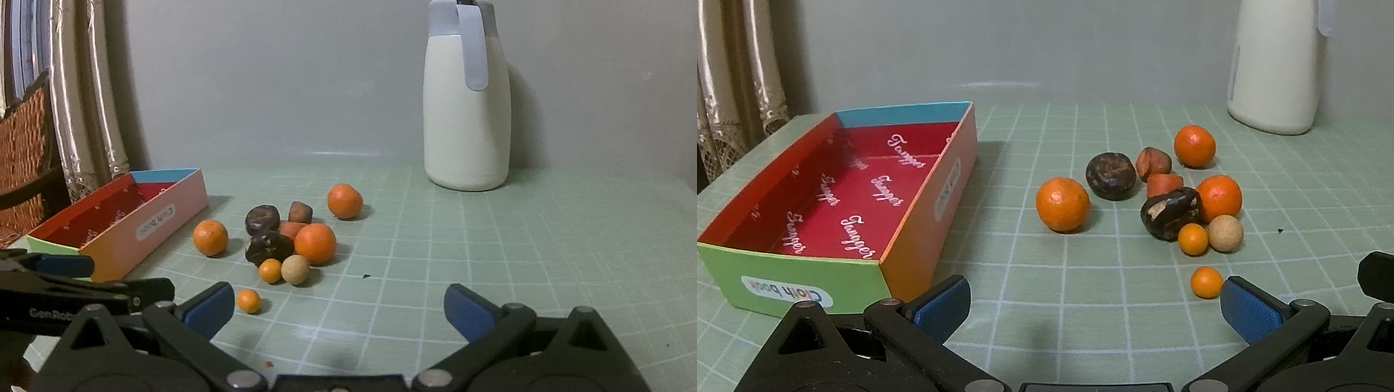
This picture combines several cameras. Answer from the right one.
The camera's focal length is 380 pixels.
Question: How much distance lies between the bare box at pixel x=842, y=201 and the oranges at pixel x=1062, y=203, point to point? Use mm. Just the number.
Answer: 209

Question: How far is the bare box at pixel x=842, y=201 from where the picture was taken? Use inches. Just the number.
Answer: 11.4

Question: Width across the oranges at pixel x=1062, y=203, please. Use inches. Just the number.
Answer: 1.5

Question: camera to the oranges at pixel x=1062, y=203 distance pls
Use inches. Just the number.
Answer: 10.1

